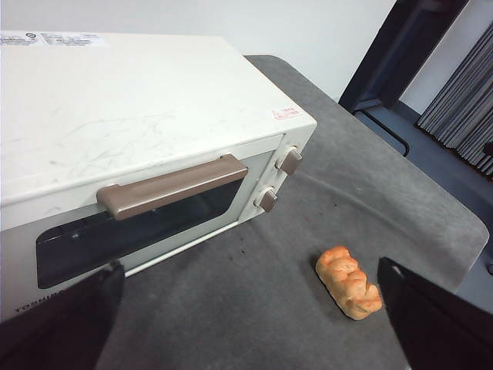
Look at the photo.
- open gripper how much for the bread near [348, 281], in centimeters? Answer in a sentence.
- In reality, the bread near [348, 281] is 5.7 centimeters wide.
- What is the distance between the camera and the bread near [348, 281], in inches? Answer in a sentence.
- Seen from the camera, the bread near [348, 281] lies at a depth of 19.2 inches.
